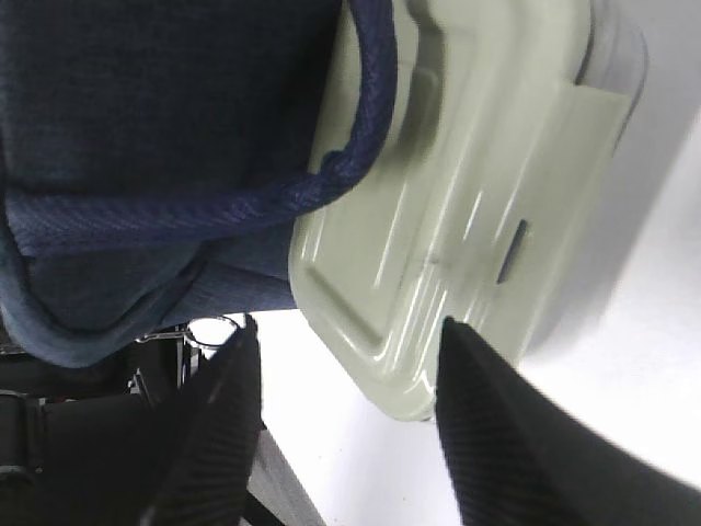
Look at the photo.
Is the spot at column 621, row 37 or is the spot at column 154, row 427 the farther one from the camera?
spot at column 621, row 37
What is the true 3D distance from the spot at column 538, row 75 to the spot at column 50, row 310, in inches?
6.1
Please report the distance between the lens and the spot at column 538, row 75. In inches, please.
5.0
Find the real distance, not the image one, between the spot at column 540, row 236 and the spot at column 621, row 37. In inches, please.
2.0
